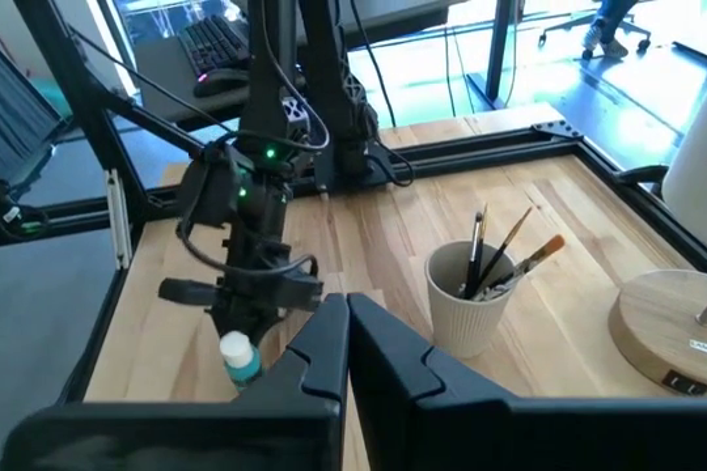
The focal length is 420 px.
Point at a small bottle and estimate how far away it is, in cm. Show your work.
Position in the image: (241, 353)
Edge pixels: (226, 366), (257, 350)
Size in pixels = √((257 - 226)² + (366 - 350)²) = 35 px
Actual size ≈ 3.6 cm
Distance = focal length × actual size / size in pixels = 420 × 3.6 / 35 = 43.2 cm
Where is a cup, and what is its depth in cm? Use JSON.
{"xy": [465, 319], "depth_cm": 39.5}
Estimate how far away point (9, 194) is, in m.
0.720
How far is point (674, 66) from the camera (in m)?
2.654
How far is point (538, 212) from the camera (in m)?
0.605
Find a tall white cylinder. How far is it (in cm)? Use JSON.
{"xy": [691, 187], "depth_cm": 31.3}
